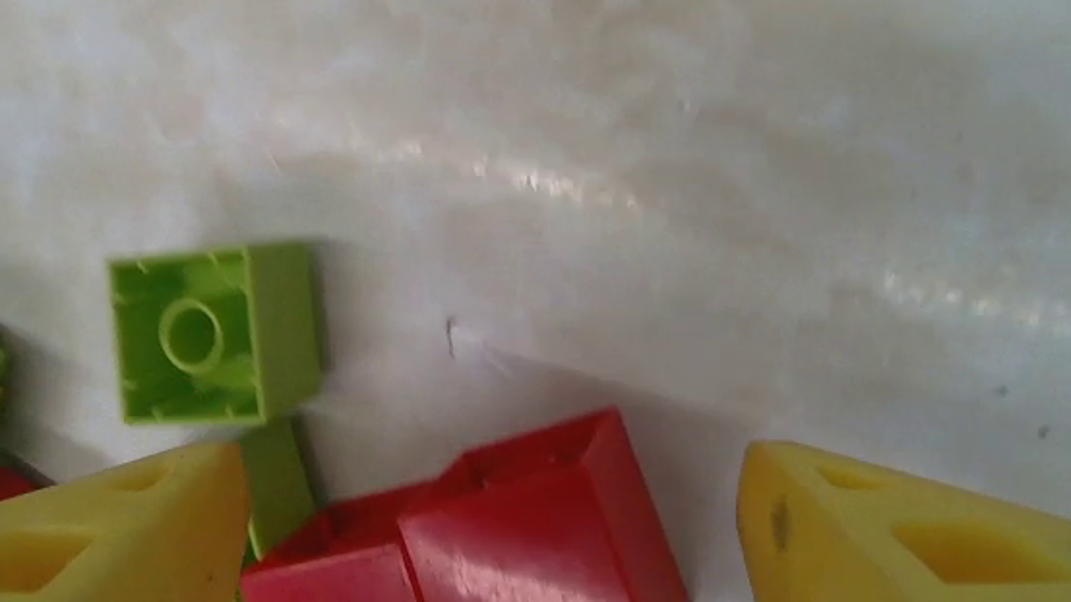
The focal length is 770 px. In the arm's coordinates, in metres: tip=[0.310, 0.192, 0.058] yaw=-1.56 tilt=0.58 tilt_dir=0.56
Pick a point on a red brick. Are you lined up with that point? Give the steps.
Red brick: pixel (508, 571)
Where the gripper would land: (577, 394)
Gap right in the picture ≈ -0.003 m
Gap up in the picture ≈ -0.019 m
Picture right, in the arm's axes = (cos(yaw), sin(yaw)) = (cos(-1.56), sin(-1.56)) = (0.011, -1.000)
Picture up, in the arm's axes = (-sin(yaw), cos(yaw)) = (1.000, 0.011)
Move = gap right × picture right + gap up × picture up = -0.003 × (0.011, -1.000) + (-0.019) × (1.000, 0.011) = (-0.019, 0.003) m
Target = tip + move = (0.310, 0.192) + (-0.019, 0.003) = (0.291, 0.195) m
Length of the move = √((-0.019)² + 0.003²) = 0.019 m
Lined up (within 0.02 m)? 0.019 < 0.02, so yes
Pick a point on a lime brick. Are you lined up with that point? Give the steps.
Lime brick: pixel (219, 331)
Where the gripper would land: (577, 394)
Gap right in the picture ≈ -0.060 m
Gap up in the picture ≈ 0.013 m
Picture right, in the arm's axes = (cos(yaw), sin(yaw)) = (cos(-1.56), sin(-1.56)) = (0.011, -1.000)
Picture up, in the arm's axes = (-sin(yaw), cos(yaw)) = (1.000, 0.011)
Move = gap right × picture right + gap up × picture up = -0.060 × (0.011, -1.000) + 0.013 × (1.000, 0.011) = (0.012, 0.060) m
Target = tip + move = (0.310, 0.192) + (0.012, 0.060) = (0.322, 0.252) m
Length of the move = √(0.012² + 0.060²) = 0.061 m
Lined up (within 0.02 m)? 0.061 ≥ 0.02, so no
